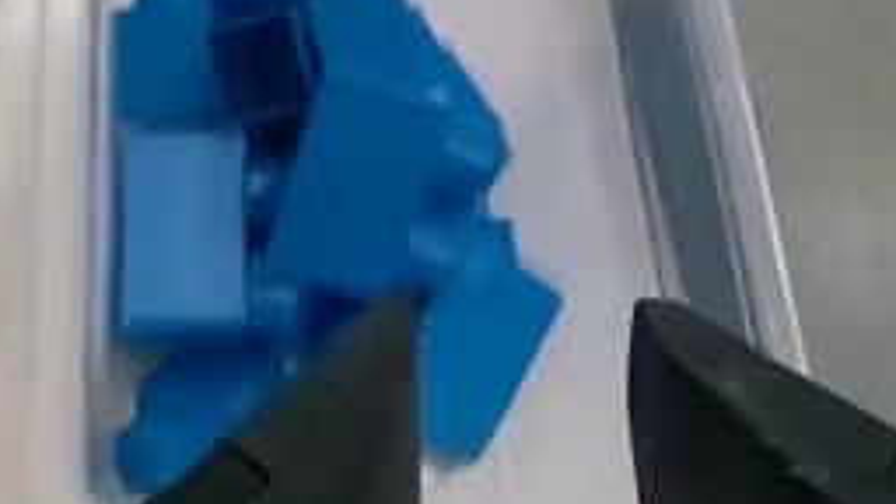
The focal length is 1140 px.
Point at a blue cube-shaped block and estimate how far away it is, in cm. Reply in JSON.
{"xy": [365, 159], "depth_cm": 33.5}
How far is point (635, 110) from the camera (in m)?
0.494
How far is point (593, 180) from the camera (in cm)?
47.6
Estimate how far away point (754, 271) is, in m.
0.304
